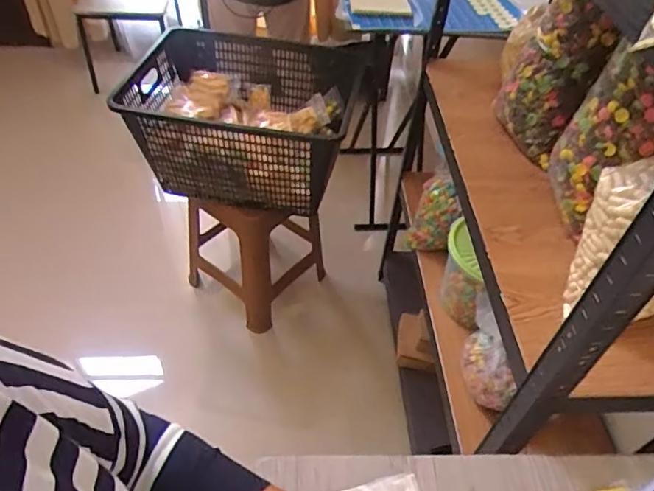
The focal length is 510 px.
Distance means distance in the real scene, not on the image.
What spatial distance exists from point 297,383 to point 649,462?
133.9cm

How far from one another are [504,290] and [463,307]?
0.35m

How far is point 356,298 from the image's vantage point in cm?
183.6

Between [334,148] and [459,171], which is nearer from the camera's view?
[459,171]

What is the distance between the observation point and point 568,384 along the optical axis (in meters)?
0.65

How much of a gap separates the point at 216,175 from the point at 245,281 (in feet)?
1.33

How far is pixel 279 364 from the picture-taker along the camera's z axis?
6.325 feet

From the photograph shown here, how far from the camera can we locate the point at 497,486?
688mm

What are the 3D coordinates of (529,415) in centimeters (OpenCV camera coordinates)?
(28.4, 23.9, 72.1)

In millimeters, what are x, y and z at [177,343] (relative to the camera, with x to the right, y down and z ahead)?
(-605, 394, 2070)

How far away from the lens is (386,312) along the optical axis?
1.82 meters

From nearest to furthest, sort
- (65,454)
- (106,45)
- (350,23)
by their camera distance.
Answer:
(65,454) < (350,23) < (106,45)

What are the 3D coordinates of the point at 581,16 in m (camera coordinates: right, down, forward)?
(0.436, -0.392, 0.878)

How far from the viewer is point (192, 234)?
1574 millimetres

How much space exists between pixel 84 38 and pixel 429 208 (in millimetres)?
1839

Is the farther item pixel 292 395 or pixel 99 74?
pixel 99 74

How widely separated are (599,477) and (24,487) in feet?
2.39

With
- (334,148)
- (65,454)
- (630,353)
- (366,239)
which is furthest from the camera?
(366,239)

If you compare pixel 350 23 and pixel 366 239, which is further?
pixel 366 239

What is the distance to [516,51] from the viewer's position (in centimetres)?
114.8

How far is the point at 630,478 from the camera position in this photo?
701 millimetres

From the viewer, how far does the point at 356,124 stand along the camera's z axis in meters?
2.10

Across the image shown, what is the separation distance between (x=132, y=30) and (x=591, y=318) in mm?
2251
